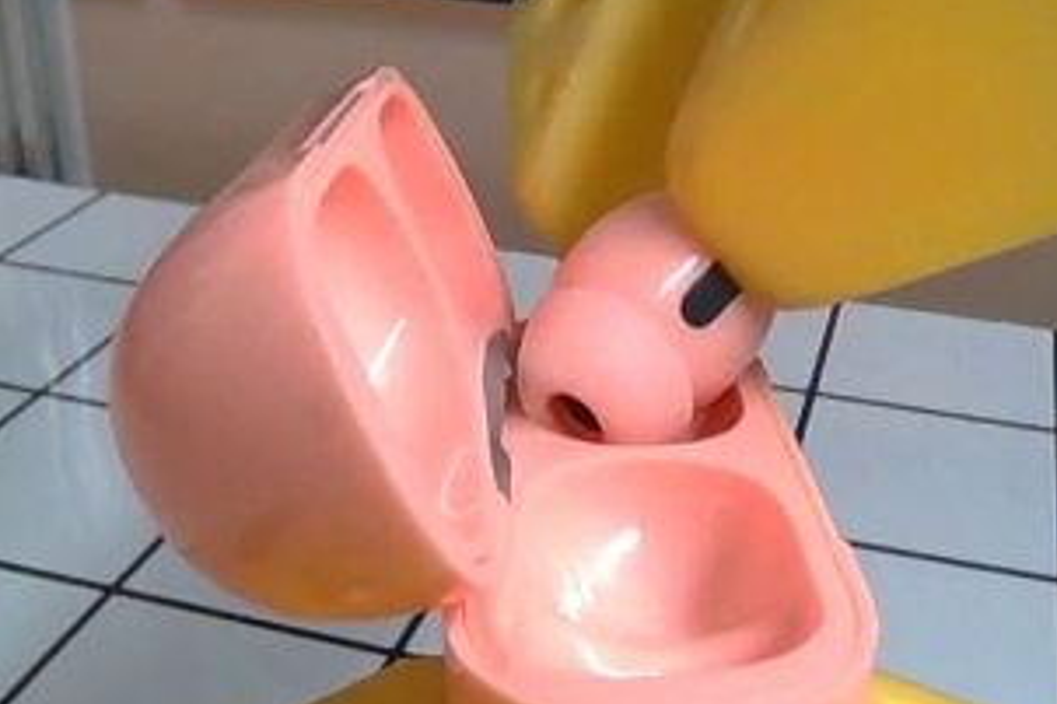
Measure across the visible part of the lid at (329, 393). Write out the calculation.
Real size ≈ 2.2 cm
Edge pixels: (229, 192), (436, 605)
Size in the image = sqrt((436 - 229)^2 + (605 - 192)^2) = 462 px
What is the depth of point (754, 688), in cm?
6.2
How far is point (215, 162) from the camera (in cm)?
80.8
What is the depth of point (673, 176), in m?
0.094
